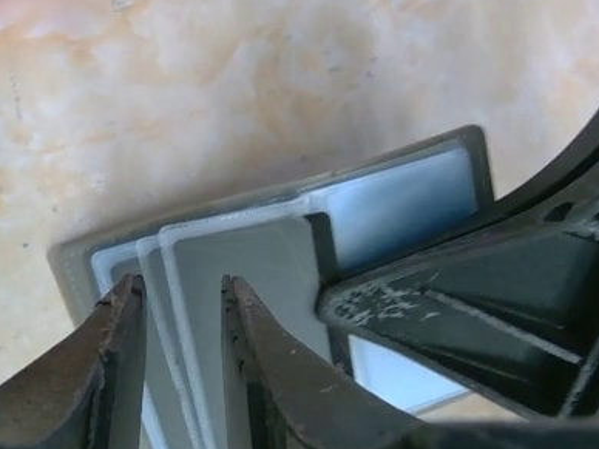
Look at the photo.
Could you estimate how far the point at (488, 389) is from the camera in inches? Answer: 9
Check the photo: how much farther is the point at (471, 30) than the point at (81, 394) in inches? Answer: 11
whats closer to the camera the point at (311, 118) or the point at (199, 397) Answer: point at (199, 397)
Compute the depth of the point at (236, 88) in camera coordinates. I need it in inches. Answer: 11
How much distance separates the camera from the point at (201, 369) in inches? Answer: 9
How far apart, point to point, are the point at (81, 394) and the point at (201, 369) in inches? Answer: 6
